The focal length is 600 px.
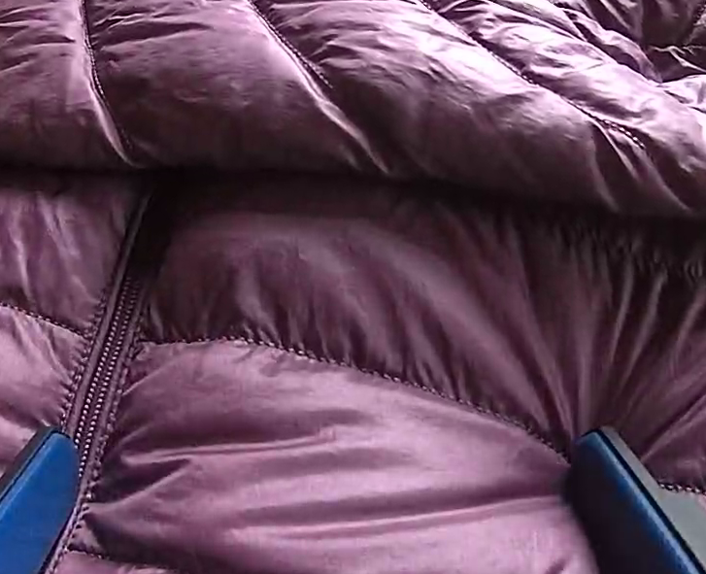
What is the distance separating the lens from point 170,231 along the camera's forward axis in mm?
138

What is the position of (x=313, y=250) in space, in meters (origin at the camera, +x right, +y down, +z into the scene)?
(-0.008, -0.008, 0.129)

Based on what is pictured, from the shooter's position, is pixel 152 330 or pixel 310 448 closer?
pixel 310 448

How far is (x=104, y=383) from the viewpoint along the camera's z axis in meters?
0.118

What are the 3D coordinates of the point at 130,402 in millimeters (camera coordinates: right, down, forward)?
(-44, 23, 114)

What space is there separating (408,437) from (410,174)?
0.055 metres

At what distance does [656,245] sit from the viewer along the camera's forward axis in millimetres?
122

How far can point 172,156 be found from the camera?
134 mm

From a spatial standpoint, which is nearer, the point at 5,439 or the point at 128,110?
the point at 5,439

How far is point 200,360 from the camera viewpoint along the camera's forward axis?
0.118 metres

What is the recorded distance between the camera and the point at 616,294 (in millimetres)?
118

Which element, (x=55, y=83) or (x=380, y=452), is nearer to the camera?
(x=380, y=452)

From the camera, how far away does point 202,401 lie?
0.112m

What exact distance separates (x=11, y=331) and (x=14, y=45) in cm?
9.0

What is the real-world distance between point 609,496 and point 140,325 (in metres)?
0.100

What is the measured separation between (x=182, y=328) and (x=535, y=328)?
2.85 inches

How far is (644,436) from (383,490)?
0.175 ft

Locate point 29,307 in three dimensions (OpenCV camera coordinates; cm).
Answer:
(-7.6, 0.5, 12.8)

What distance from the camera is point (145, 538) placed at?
0.097 metres

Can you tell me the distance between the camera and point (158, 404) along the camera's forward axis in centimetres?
11.3

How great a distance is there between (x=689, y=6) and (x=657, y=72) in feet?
0.103
